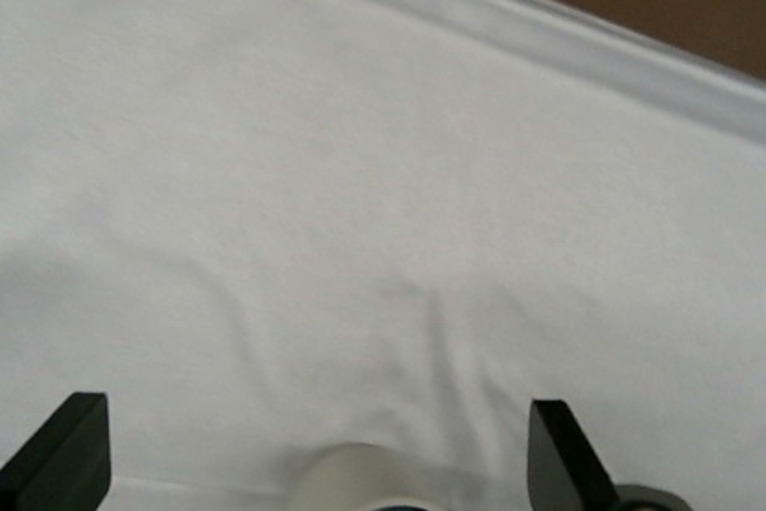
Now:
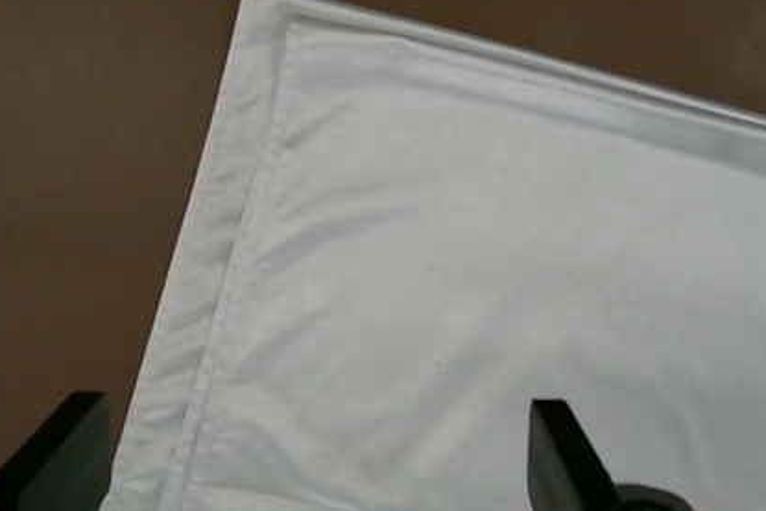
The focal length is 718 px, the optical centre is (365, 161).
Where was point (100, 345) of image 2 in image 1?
out of view
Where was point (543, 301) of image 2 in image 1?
[51, 142]
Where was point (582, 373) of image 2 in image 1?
[105, 238]
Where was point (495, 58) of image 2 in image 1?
out of view
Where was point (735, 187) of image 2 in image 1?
[314, 8]
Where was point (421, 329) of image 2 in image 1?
out of view
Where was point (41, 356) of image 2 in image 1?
out of view
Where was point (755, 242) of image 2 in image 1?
[338, 78]
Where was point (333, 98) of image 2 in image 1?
out of view
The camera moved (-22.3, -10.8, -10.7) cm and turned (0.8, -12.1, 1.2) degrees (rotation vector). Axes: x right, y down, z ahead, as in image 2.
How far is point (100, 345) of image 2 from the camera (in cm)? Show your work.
In image 1: out of view, so can't triangulate
Depth by eye ≈ 53.1 cm
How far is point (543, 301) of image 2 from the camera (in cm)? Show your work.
In image 1: (51, 142)
Lens distortion: small
Corrected for the turn = (51, 142) rotated by (-0.8, 12.1, -1.2) degrees = (218, 158)
Parallax in x = 218 − 543 = -325 px
Pixels from centre = 218 − 365 = -147 px
Depth = (focal length × move right − pixels from centre × move ahead) / parallax = (718 × (-22.3) − (-147) × (-10.7)) / (-325) = (-16011.4 − 1572.9) / (-325) = -17584.3 / (-325) = 54.1 cm
